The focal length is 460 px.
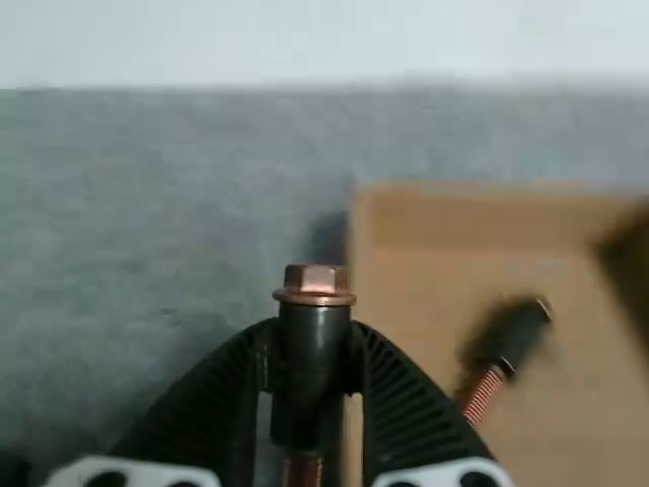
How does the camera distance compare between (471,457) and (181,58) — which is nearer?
(471,457)

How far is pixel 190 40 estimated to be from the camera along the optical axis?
14.08 inches

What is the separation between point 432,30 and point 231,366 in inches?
13.86

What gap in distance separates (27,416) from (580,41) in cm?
46.2

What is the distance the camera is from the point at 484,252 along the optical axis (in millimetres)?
248

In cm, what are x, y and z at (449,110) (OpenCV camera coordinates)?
(9.4, -11.1, 37.9)

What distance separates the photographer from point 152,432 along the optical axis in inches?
3.20

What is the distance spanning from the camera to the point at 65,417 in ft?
0.600

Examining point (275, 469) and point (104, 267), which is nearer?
point (275, 469)

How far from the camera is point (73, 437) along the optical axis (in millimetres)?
177

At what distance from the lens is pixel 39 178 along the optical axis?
11.79 inches

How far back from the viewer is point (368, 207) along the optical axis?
230 millimetres

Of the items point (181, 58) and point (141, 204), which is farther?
point (181, 58)

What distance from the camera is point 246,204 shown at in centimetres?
28.4

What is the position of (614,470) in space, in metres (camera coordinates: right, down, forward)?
(0.103, 0.084, 0.168)

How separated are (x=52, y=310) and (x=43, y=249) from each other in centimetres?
4.9

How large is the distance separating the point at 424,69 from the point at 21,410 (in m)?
0.365

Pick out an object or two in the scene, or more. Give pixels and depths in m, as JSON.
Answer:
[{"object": "black cylindrical sleeve", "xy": [309, 346], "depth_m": 0.117}]
